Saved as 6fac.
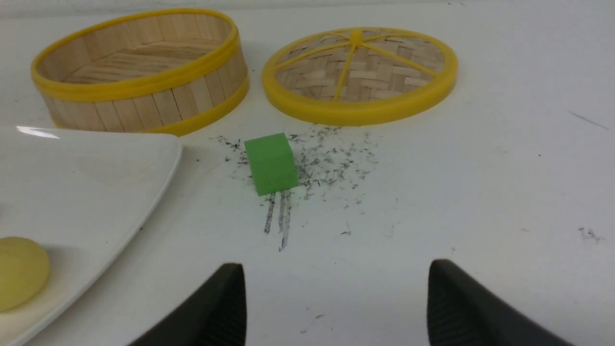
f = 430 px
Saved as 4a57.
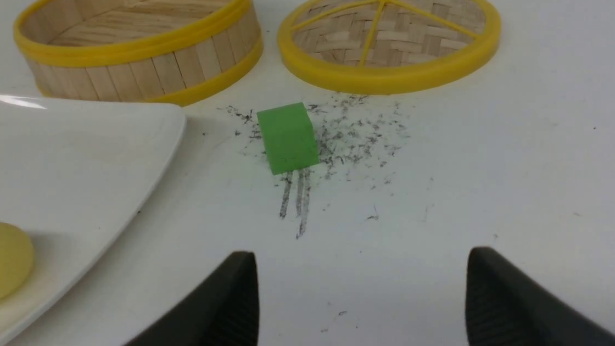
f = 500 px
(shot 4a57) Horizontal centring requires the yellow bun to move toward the right.
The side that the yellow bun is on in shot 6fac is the left.
